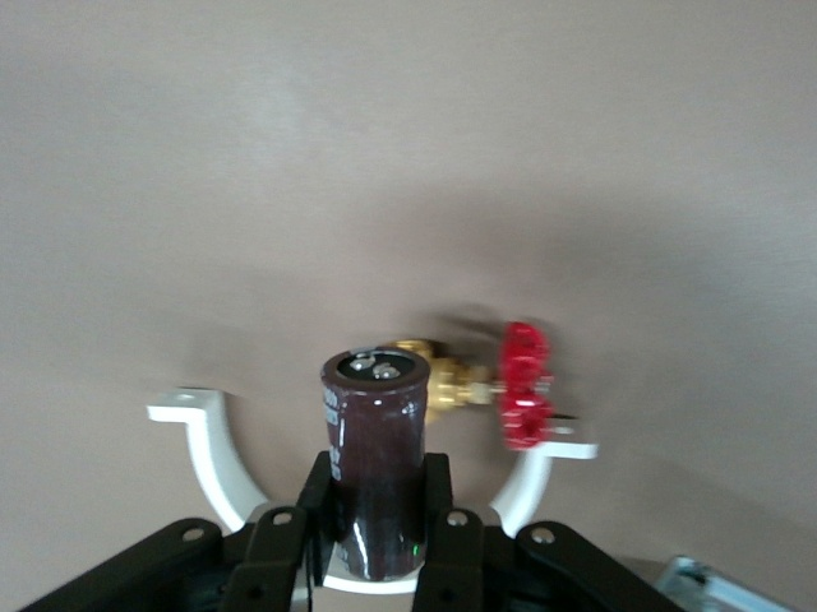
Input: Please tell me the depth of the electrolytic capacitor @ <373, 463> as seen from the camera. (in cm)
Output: I'd estimate 13.3cm.
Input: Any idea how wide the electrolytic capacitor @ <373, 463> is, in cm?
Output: Looks like 2.6cm.
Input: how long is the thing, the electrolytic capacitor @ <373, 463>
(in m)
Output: Around 0.068m long.
